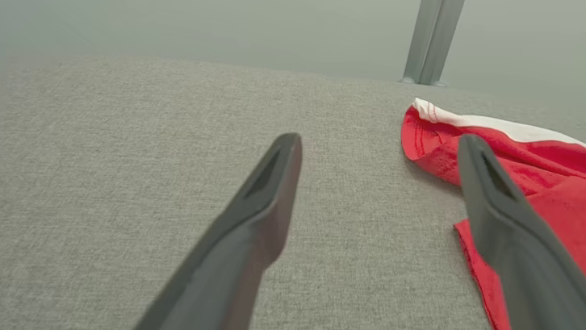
How far is the surface at <483, 295> away from the surface at <104, 244>?
A. 0.20 m
B. 0.05 m
C. 0.10 m
Answer: A.
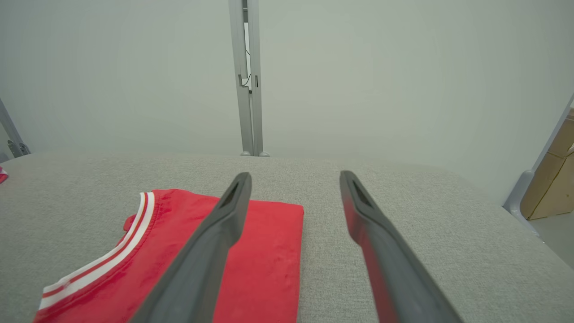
How far is the surface at <482, 276> away from the surface at <489, 226>?
A. 0.20 m
B. 0.71 m
C. 0.11 m
D. 0.38 m
Answer: C.
